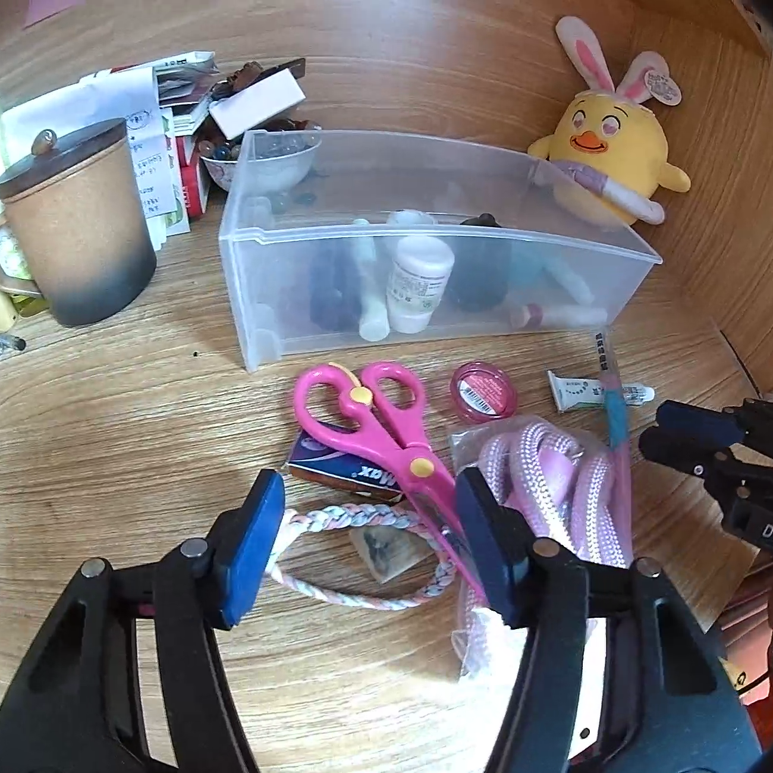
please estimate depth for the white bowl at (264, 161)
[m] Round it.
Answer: approximately 0.23 m
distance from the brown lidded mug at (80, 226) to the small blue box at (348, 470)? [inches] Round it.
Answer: approximately 7 in
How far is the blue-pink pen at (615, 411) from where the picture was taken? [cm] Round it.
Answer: approximately 16 cm
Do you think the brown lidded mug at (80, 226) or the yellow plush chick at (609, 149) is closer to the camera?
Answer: the brown lidded mug
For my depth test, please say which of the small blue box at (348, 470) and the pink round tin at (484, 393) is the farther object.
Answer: the pink round tin
